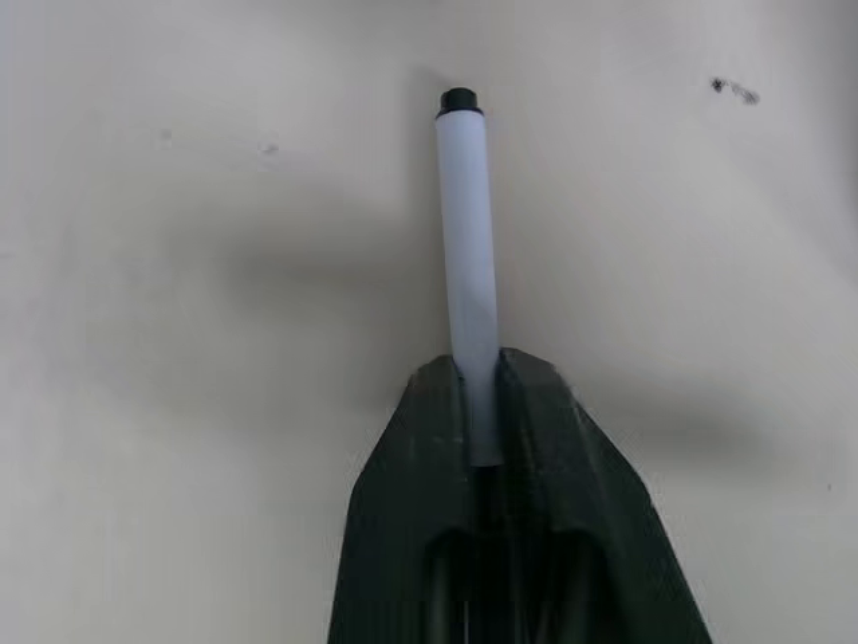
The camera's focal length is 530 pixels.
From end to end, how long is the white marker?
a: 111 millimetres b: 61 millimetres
b
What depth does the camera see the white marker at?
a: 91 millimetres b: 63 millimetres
a
